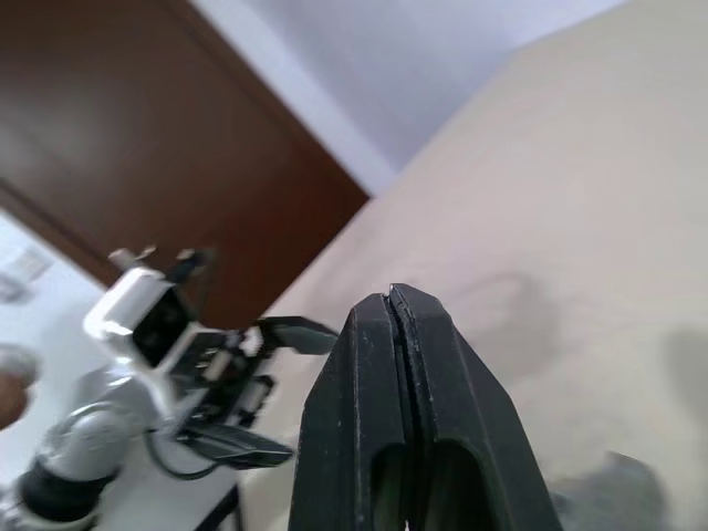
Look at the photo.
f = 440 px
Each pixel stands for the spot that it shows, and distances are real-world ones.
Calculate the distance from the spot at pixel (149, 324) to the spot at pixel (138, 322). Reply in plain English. It comes to 0.8cm.
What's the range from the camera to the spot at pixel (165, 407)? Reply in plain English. Roughly 25.7cm.
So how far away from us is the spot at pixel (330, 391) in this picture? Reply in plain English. Somewhere near 6.9cm.
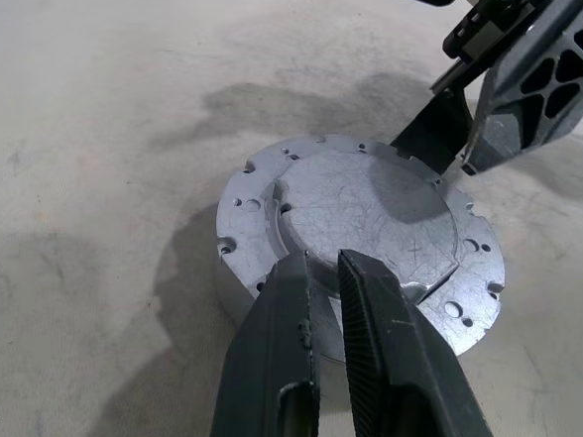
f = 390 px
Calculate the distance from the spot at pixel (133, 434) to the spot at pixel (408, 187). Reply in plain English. It comes to 11.5cm.
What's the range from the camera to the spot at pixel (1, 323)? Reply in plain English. Roughly 11.8cm.
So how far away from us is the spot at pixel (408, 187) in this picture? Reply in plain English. Somewhere near 13.9cm.
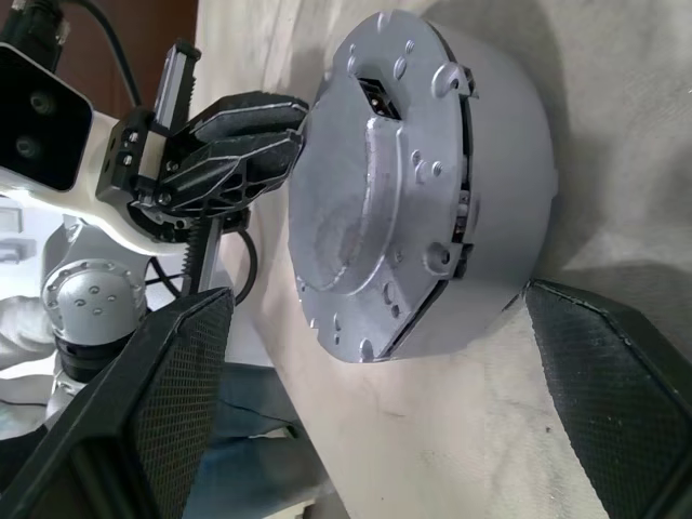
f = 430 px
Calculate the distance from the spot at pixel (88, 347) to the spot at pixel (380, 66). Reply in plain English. It comes to 24.4cm.
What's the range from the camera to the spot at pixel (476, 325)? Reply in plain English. Roughly 9.9cm.
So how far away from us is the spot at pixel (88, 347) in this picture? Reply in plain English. Somewhere near 25.5cm.
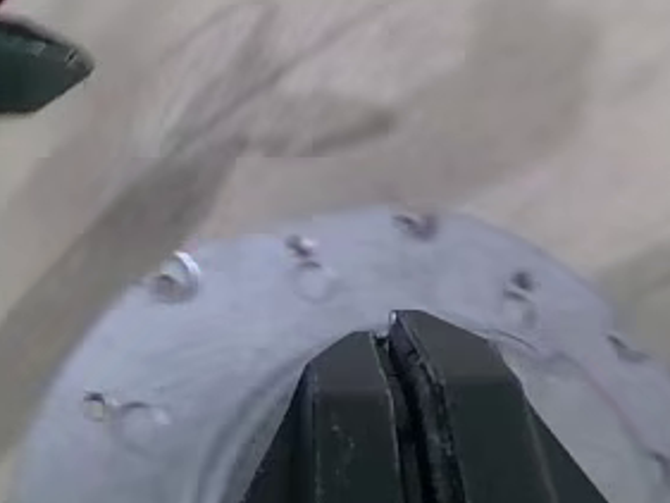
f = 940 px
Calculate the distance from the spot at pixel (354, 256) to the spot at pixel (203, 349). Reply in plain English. It comes to 2.3cm.
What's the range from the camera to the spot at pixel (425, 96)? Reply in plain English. Roughly 26.1cm.
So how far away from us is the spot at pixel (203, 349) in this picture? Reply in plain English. Somewhere near 10.3cm.
